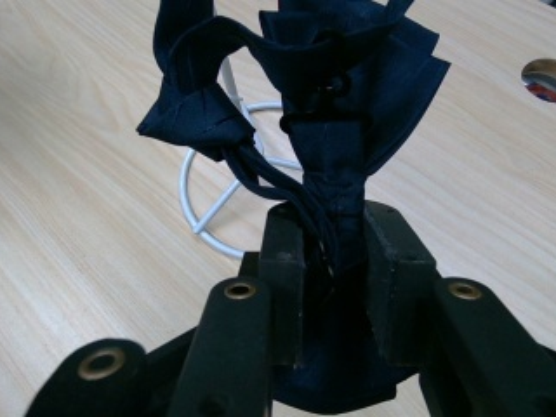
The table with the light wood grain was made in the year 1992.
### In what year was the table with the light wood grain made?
1992

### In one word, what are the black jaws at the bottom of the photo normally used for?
Gripping

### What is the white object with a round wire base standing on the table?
A white wire stand

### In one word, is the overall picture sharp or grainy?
Grainy

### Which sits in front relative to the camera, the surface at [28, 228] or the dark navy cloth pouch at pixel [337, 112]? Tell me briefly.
The dark navy cloth pouch at pixel [337, 112] is in front.

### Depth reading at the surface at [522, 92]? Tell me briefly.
Maybe 30.7cm.

